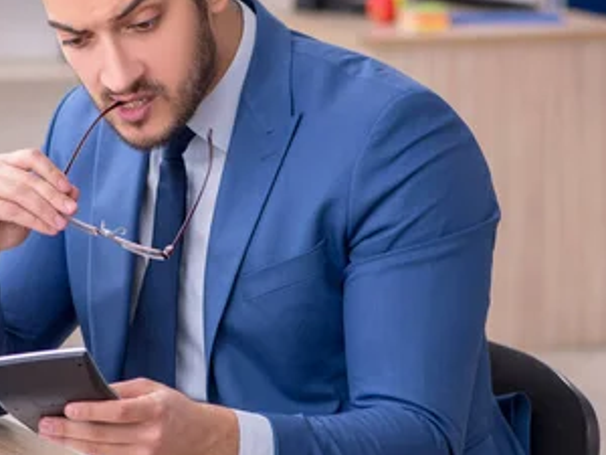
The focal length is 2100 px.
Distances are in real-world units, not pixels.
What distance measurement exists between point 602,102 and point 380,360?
360 centimetres

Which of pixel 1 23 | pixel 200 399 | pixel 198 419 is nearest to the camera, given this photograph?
pixel 198 419

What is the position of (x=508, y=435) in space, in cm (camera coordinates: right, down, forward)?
(21, 21, 217)

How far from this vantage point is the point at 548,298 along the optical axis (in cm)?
554

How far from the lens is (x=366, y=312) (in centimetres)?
201

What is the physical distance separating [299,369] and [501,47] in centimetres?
339

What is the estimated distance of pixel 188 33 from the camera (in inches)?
82.3

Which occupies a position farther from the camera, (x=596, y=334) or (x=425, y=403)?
(x=596, y=334)

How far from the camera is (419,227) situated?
2.05m

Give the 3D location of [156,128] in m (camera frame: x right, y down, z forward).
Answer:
(-0.15, -0.10, 2.11)

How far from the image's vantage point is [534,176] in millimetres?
5489

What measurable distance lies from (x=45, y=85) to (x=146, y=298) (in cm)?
528

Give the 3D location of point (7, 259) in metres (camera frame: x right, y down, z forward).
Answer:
(-0.33, 0.04, 2.34)

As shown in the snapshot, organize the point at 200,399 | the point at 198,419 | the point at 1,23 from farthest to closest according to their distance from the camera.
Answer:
the point at 1,23 > the point at 200,399 > the point at 198,419

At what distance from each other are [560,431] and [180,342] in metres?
0.40

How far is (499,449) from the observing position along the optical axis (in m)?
2.14

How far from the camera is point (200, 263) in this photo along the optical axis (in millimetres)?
2181

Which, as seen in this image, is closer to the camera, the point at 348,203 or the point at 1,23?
the point at 348,203

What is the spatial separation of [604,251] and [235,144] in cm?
353

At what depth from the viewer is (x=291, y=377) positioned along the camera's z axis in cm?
212

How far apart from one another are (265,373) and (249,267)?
0.11m

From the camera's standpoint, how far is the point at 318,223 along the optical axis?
2094mm
